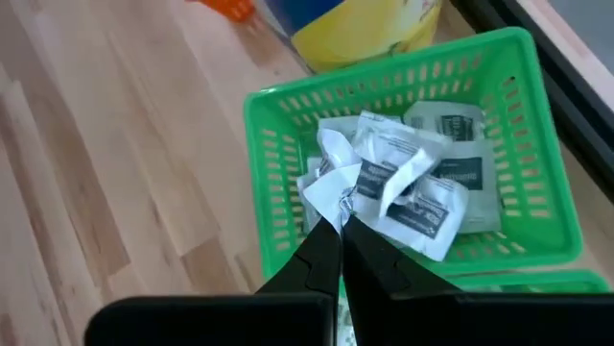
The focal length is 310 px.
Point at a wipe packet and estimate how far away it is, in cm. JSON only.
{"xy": [420, 224], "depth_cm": 16.4}
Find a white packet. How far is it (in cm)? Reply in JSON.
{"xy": [399, 150], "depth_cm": 17.2}
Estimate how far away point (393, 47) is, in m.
0.165
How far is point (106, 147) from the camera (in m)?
0.279
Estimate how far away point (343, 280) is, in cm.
9.3
